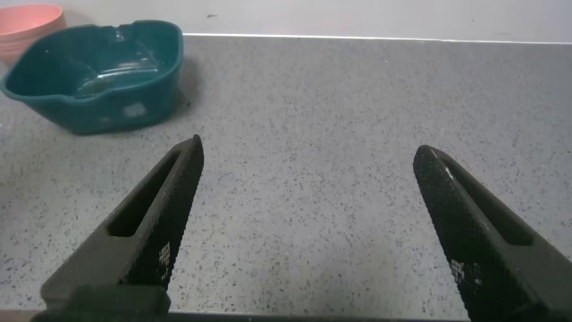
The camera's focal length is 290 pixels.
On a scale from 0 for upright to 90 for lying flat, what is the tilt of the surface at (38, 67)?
16°.
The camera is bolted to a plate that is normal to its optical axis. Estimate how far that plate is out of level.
44°.
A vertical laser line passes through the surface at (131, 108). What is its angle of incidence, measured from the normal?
73°.
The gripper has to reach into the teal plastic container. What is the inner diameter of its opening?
20.7 centimeters.
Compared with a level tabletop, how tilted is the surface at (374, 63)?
0°.
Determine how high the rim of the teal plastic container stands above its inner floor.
6.9 centimeters.
